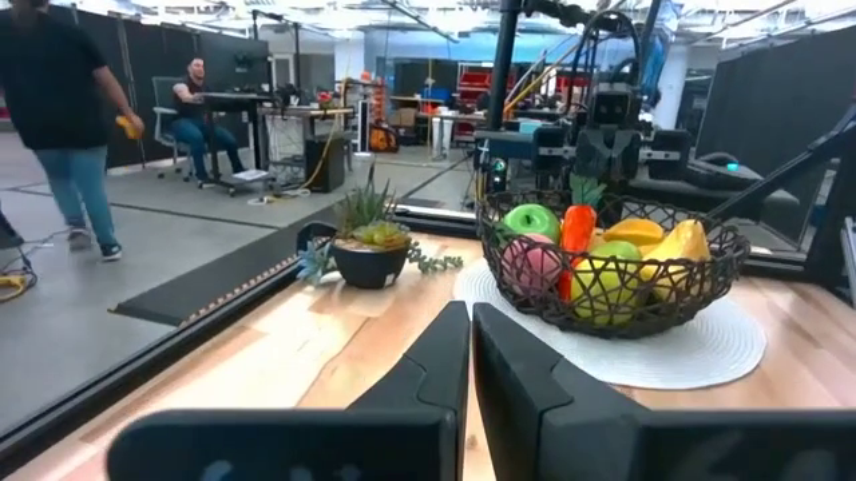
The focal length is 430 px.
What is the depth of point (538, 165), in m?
0.593
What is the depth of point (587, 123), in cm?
56.2
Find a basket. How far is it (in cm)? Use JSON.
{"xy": [619, 306], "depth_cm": 40.6}
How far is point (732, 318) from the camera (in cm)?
48.0
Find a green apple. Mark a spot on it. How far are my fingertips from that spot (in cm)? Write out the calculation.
Where the fingertips would meet: at (472, 320), depth ≈ 11.0 cm
Green apple: at (530, 219), depth ≈ 49.3 cm
Ahead = object depth - fingertip depth = 49.3 - 11.0 = 38.3 cm
Right of the fingertips ≈ 10.2 cm
Down from the fingertips ≈ -4.8 cm
Total distance = sqrt(ahead^2 + right^2 + down^2) = sqrt(38.3^2 + 10.2^2 + (-4.8)^2) = 39.9 cm
